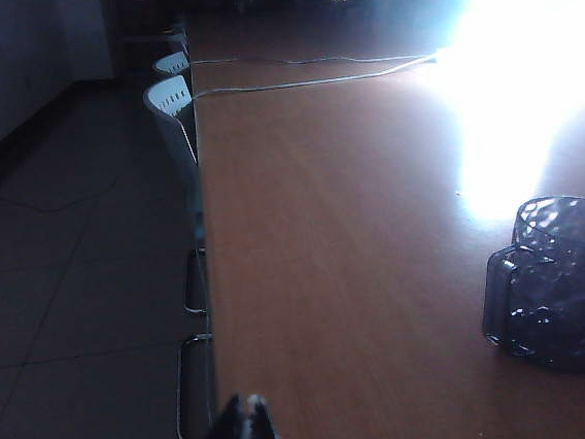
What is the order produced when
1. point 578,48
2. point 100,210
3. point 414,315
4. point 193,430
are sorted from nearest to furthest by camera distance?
point 414,315
point 193,430
point 578,48
point 100,210

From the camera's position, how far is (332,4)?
7.518 feet

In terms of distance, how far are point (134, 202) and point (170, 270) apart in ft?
2.841

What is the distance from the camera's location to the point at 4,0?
3768mm

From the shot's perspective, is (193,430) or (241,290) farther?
(193,430)

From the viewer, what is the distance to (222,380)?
31.1cm

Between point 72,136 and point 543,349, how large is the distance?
4.281 m

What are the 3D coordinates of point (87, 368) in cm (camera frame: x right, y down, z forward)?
(-68.4, 49.6, 155.5)

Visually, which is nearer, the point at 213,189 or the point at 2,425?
the point at 213,189

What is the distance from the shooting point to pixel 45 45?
4.508m

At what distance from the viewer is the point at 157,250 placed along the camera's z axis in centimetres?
224.3

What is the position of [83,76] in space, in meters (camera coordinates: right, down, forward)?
(-2.266, -1.550, 5.117)

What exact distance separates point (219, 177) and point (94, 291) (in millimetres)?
1519

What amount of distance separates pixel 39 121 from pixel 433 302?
190.32 inches

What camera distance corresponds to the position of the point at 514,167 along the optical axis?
66.2cm

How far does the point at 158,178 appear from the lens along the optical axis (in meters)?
3.111

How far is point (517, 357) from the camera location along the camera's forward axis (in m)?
0.323

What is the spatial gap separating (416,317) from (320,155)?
0.427m

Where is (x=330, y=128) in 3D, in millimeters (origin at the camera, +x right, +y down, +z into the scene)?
(72, -174, 893)

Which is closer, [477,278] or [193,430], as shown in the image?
[477,278]

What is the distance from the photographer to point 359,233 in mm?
501

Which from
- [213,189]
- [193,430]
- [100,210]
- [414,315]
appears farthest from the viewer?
[100,210]

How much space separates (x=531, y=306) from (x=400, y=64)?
1.282 m
